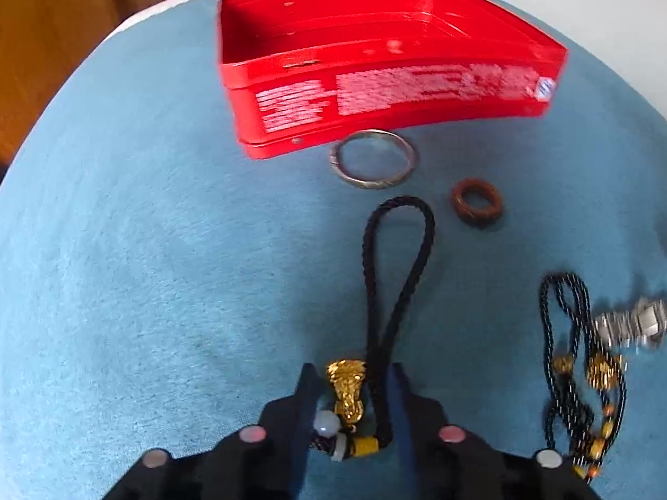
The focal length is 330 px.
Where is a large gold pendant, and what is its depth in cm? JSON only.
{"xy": [345, 374], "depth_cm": 12.3}
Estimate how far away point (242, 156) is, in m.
0.184
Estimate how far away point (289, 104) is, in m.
0.154
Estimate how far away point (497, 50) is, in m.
0.147
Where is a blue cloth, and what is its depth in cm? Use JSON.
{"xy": [157, 281], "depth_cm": 14.8}
